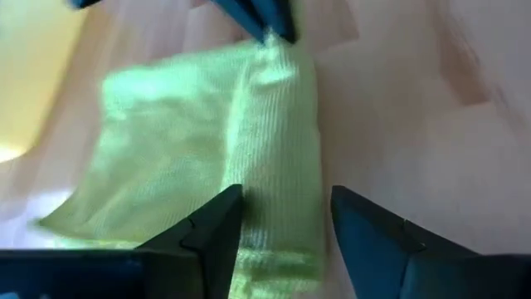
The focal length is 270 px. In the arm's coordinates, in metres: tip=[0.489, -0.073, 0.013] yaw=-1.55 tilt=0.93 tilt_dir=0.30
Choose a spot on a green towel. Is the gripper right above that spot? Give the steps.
Green towel: at (211, 115)
Going straight down, the gripper lands at: (292, 199)
Error right in the picture ≈ -0.051 m
Error up in the picture ≈ 0.063 m
Picture right, in the arm's axes = (cos(yaw), sin(yaw)) = (cos(-1.55), sin(-1.55)) = (0.021, -1.000)
Picture up, in the arm's axes = (-sin(yaw), cos(yaw)) = (1.000, 0.021)
Move = error right × picture right + error up × picture up = -0.051 × (0.021, -1.000) + 0.063 × (1.000, 0.021) = (0.062, 0.052) m
Goal = tip + move = (0.489, -0.073) + (0.062, 0.052) = (0.551, -0.021) m
Length of the move = √(0.062² + 0.052²) = 0.081 m
Lined up (within 0.02 m)? 0.081 ≥ 0.02, so no
